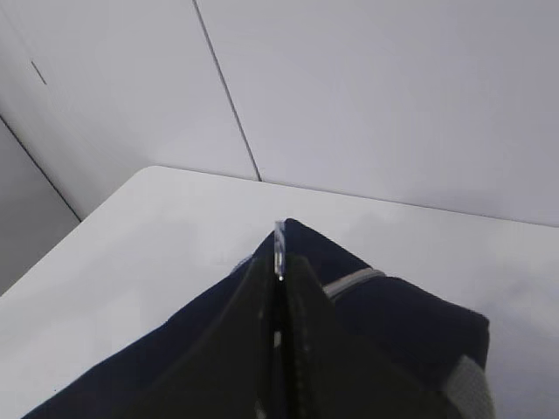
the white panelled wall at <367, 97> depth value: 45.9 cm
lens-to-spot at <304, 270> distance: 10.5 cm
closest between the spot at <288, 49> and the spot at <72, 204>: the spot at <288, 49>
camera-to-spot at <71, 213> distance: 112.4 cm
